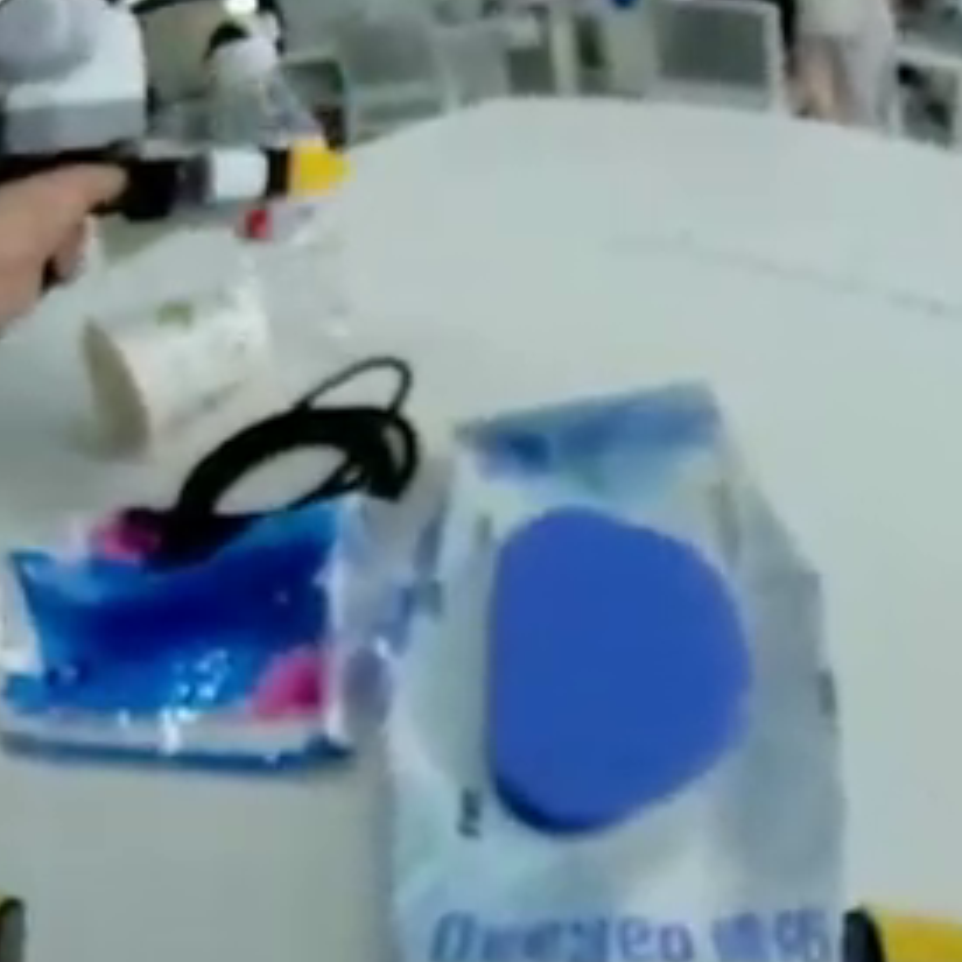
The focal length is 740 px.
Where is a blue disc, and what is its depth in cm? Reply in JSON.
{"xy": [613, 697], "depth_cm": 19.1}
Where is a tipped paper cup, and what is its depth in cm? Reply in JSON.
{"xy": [176, 365], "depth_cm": 32.7}
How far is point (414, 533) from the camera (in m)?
0.262
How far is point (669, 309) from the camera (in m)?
0.368
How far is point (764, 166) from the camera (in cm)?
56.7
